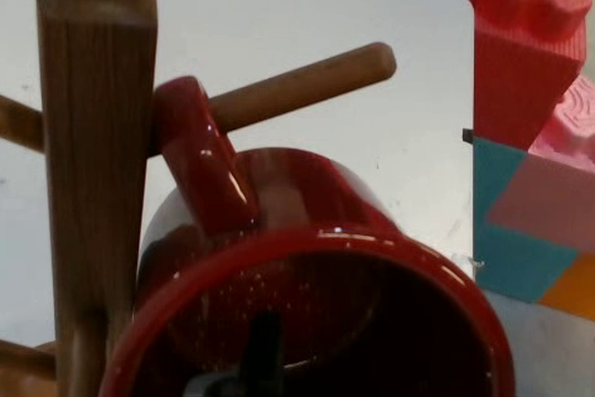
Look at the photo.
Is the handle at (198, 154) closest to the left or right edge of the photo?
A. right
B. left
B. left

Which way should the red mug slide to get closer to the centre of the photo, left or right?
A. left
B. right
A. left

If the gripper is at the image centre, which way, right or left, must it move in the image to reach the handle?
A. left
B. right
A. left

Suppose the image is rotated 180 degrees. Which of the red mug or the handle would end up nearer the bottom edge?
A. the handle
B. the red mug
A. the handle

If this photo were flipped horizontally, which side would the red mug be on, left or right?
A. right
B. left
B. left

